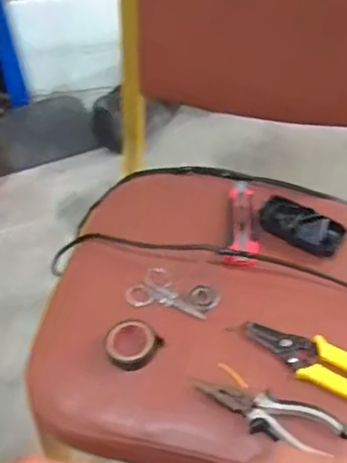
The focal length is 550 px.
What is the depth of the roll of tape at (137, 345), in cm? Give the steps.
Endpoints: (112, 363), (150, 326)
Actual size ~ 5.4 cm
Size in pixels = sqrt((150 - 112)**2 + (363 - 326)**2) = 53 px
Distance = focal length * actual size / size in pixels = 550 * 5.4 / 53 = 56.0 cm
